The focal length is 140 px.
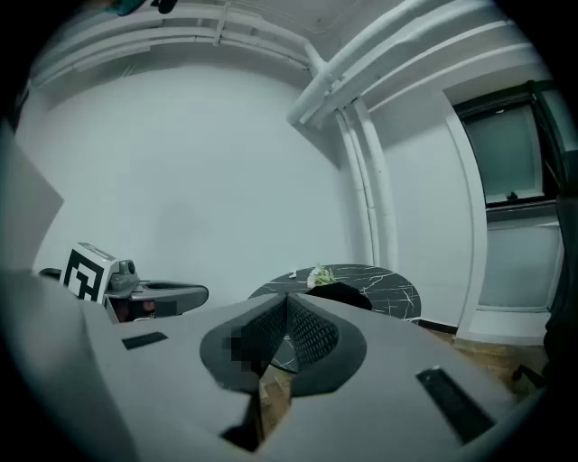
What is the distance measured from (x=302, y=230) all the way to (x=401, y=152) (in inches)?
38.21

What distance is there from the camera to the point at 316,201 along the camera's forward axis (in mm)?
1131

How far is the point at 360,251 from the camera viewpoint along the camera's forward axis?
120.8 centimetres

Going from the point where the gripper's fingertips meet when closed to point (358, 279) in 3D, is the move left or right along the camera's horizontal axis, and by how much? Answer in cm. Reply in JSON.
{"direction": "right", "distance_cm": 37.9}

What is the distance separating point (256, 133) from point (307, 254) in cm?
102.1

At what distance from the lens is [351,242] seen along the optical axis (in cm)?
128.2

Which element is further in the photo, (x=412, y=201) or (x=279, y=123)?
(x=279, y=123)

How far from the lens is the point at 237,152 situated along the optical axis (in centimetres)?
82.3

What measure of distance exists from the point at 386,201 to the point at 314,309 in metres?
0.988

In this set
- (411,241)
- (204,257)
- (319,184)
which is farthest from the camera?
(319,184)

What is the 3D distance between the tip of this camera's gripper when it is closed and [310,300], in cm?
2.6

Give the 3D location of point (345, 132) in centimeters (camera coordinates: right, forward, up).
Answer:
(47.0, 94.0, 79.9)

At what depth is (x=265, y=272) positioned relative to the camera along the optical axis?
88.0 centimetres

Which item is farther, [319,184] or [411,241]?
[319,184]

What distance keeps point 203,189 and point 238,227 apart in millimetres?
312

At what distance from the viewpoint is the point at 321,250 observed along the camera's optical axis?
112.0 centimetres

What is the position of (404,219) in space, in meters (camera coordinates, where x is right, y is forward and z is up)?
(0.855, 0.831, 0.068)

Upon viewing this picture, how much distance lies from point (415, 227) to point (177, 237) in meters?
1.529

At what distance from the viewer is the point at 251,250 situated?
2.765 feet

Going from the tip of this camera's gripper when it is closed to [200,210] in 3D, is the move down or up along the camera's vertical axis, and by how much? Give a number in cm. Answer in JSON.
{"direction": "up", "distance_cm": 15.8}

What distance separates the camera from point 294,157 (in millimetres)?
1054

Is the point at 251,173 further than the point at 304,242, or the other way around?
the point at 304,242

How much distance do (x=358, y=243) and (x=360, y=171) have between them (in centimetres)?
65.5

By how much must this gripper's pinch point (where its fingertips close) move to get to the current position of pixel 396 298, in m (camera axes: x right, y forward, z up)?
(0.423, 0.307, -0.216)

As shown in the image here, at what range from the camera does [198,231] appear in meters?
0.691

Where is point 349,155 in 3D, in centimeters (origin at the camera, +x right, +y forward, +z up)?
(49.2, 96.1, 58.7)

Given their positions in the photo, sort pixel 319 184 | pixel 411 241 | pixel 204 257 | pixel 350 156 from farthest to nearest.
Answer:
pixel 319 184 → pixel 350 156 → pixel 411 241 → pixel 204 257
